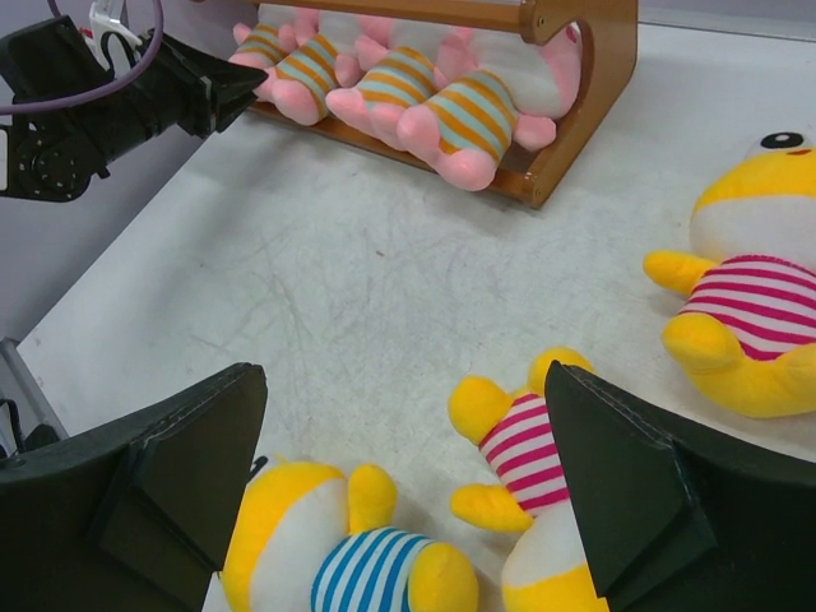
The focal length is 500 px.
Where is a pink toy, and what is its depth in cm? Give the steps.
Pixel: (519, 86)
Edge pixels: (440, 61), (555, 130)
Size in the image = sqrt((555 - 440)^2 + (130 - 61)^2) = 134 px
Actual size: about 11.7 cm
Depth = focal length * actual size / size in the image = 500 * 11.7 / 134 = 43.7 cm
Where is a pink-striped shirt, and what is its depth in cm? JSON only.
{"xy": [760, 296], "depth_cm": 28.4}
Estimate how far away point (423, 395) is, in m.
0.407
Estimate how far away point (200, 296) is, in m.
0.564
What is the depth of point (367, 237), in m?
0.511
